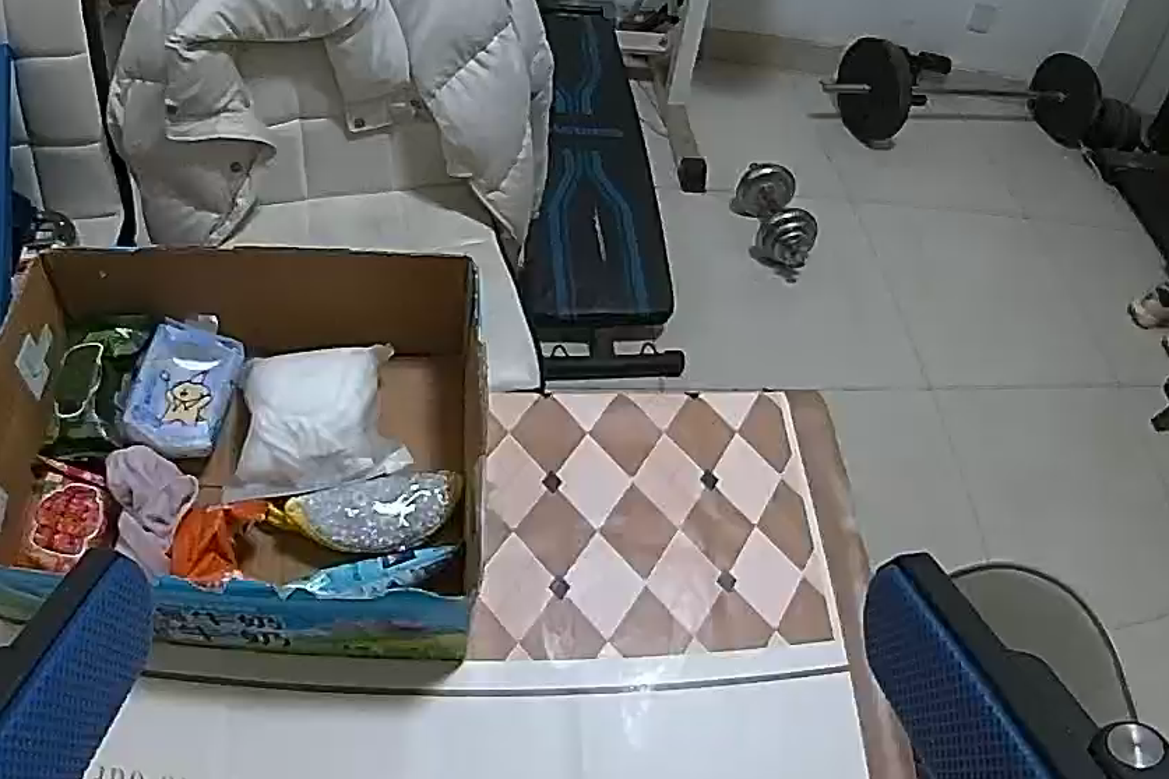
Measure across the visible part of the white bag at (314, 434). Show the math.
Physical size ≈ 9.4 cm
Opposite edges: (304, 352), (321, 490)
Size in pixels = √((321 - 304)² + (490 - 352)²) = 139 px
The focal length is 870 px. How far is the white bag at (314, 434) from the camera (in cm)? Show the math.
Distance = focal length · physical size / size in pixels = 870 · 9.4 / 139 = 58.8 cm
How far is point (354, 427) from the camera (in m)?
0.550
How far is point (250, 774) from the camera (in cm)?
44.6
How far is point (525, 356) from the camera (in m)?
1.040
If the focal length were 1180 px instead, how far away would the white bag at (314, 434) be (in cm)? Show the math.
Distance = focal length · physical size / size in pixels = 1180 · 9.4 / 139 = 79.8 cm
